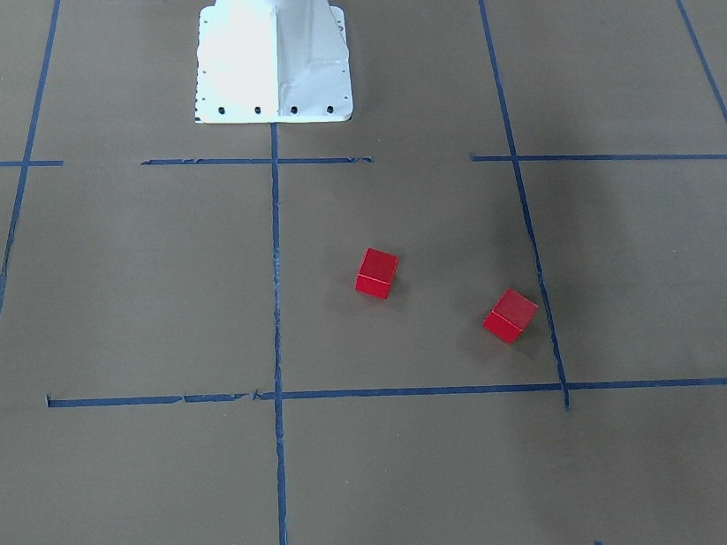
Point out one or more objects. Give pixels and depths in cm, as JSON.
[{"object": "red block", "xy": [376, 274], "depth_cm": 86.2}, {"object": "white central pedestal column", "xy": [258, 60], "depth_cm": 100.2}]
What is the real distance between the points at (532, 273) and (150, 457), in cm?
61.5
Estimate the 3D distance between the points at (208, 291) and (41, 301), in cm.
23.8
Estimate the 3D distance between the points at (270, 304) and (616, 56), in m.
0.812
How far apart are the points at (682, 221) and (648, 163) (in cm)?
11.7
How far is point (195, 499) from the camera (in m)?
0.777
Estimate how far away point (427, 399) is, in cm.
84.4
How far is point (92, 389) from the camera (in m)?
0.826
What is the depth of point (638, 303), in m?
0.922
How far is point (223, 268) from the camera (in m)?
0.912
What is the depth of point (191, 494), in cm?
77.9
